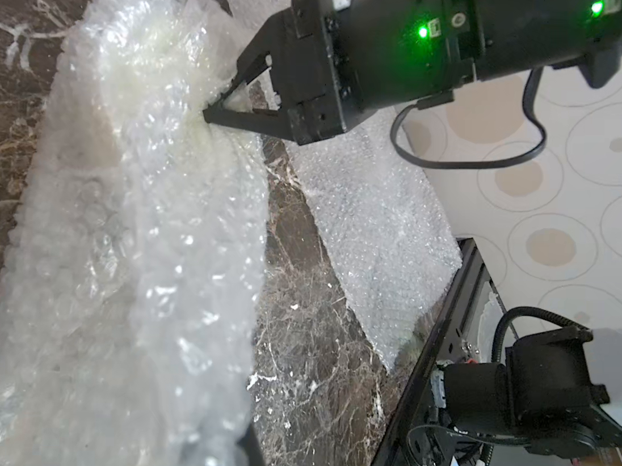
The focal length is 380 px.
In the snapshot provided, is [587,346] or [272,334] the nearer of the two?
[272,334]

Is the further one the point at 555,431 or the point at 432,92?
the point at 555,431

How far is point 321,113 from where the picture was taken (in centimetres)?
18.7

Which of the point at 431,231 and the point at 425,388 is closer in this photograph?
the point at 425,388

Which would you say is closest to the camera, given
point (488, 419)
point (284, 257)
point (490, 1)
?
point (490, 1)

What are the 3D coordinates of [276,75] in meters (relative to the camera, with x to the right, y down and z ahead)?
(-0.020, -0.083, 0.212)

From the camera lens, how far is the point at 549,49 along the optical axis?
184 mm

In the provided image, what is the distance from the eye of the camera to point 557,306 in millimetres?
723

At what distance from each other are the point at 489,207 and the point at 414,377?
14.06 inches

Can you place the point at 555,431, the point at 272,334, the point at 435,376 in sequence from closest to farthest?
the point at 272,334 → the point at 555,431 → the point at 435,376

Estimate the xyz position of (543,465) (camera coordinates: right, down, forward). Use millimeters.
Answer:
(323, 314, 681)

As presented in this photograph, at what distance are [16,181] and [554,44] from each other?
0.259 metres

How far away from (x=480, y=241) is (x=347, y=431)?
1.578 ft

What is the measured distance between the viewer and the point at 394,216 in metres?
0.515

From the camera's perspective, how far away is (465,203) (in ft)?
2.360

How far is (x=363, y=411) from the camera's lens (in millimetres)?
371

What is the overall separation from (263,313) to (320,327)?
0.233ft

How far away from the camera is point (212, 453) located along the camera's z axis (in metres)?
0.076

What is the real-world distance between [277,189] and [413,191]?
0.284 meters

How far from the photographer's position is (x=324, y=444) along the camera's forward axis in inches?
12.61

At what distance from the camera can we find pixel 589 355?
38.0 centimetres

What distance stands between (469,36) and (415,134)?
1.772ft

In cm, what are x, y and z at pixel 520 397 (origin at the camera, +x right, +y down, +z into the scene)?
(17.5, 13.4, 40.2)
